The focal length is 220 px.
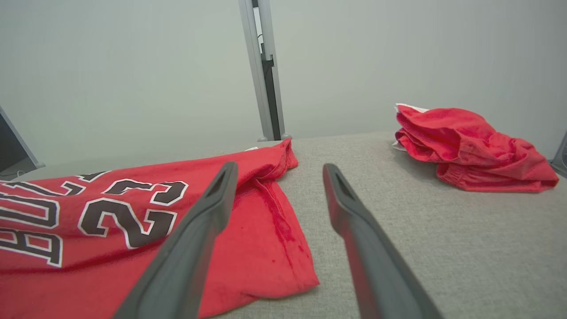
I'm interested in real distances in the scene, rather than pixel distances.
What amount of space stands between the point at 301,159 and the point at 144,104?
25.80 inches

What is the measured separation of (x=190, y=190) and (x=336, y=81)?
1.882 ft

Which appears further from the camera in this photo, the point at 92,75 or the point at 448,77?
the point at 92,75

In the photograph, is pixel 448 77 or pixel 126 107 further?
pixel 126 107

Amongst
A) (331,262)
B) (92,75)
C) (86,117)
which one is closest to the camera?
(331,262)

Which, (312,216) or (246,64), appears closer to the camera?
(312,216)

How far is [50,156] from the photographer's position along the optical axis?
0.866 metres

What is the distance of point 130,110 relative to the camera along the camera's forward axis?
2.442 ft

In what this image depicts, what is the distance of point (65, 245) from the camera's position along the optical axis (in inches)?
7.39

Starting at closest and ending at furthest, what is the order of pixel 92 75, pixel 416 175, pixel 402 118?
pixel 416 175, pixel 402 118, pixel 92 75

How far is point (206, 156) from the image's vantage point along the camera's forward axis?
1.349 ft

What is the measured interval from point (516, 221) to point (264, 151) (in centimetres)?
29.5

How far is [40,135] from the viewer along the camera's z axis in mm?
819

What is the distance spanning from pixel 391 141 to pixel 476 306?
0.274m

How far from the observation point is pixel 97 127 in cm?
78.8

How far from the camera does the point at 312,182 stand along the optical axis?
28.7cm

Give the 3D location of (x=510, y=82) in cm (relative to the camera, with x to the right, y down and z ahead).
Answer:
(68.2, -22.2, 61.4)

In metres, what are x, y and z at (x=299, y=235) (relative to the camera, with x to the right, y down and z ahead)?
(0.016, 0.077, 0.210)

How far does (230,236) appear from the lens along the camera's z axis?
0.718 ft

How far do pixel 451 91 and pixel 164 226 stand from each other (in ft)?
2.664

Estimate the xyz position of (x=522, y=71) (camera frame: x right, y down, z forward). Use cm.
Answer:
(70.1, -24.9, 59.6)

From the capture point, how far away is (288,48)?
0.631 meters

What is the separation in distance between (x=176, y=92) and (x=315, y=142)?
0.535 meters
